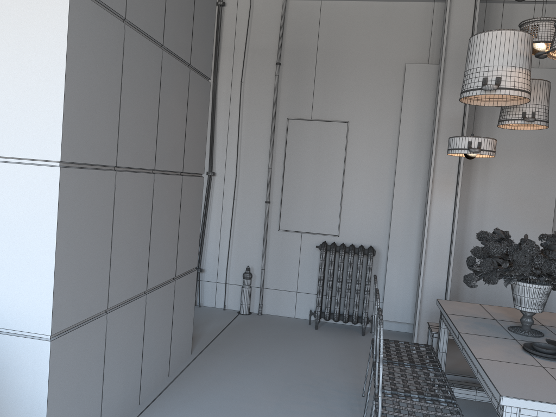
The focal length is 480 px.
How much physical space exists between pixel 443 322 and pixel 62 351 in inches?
101

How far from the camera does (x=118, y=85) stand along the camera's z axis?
266 centimetres

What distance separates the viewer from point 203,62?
3.96m

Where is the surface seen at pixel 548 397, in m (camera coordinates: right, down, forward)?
(1.14, 0.80, 2.03)

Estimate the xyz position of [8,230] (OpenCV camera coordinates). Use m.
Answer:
(-1.27, 0.10, 2.28)

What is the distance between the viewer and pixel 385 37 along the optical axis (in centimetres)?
543

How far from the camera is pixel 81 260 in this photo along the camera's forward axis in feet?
8.07

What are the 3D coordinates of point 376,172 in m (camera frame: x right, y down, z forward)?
(1.13, -0.41, 5.52)

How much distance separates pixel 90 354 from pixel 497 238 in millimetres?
2538

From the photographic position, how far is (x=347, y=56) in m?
5.52

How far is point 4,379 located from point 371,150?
4257mm

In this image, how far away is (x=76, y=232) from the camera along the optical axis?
239 centimetres

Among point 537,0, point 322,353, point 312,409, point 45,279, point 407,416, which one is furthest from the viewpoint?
point 537,0

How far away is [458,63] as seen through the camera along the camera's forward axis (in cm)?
472

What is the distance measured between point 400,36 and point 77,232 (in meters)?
4.35

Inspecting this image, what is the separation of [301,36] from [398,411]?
14.3 ft

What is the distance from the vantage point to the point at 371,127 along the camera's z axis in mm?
5502

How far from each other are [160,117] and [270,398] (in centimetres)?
218

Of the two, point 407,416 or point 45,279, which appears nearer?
point 45,279

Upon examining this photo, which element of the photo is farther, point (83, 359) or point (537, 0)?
point (537, 0)

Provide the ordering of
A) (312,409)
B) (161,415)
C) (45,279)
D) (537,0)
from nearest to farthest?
(45,279) < (161,415) < (312,409) < (537,0)

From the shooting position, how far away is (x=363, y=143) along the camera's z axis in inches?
217

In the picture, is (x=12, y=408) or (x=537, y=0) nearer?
(x=12, y=408)
